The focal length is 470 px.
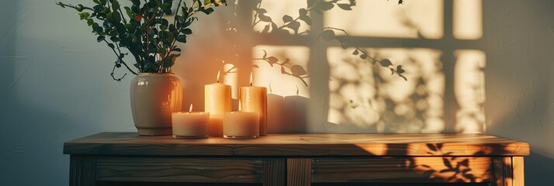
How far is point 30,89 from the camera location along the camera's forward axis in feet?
5.22

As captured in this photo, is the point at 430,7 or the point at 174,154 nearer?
the point at 174,154

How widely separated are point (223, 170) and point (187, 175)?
96mm

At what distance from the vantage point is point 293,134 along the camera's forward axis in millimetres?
1537

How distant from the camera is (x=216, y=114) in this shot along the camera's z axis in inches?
56.0

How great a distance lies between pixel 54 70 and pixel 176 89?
49cm

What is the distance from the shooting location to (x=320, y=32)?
161cm

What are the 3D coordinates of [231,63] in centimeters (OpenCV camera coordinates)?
(-15, -10, 160)

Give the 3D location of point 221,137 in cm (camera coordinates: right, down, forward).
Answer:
(-16, 13, 138)

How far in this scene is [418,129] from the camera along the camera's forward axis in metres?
1.61

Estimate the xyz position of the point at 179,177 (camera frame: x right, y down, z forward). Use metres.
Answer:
(-0.25, 0.22, 1.23)

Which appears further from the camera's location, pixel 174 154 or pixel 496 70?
pixel 496 70

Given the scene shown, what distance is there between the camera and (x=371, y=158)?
124 cm

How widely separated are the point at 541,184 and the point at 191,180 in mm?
1194

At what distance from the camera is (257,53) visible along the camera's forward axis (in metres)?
1.60

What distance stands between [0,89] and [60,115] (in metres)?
0.22

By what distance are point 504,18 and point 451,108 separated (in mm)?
359

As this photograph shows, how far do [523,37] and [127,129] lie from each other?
1.38 metres

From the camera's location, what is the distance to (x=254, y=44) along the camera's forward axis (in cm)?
160

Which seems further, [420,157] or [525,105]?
[525,105]

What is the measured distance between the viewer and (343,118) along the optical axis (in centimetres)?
160
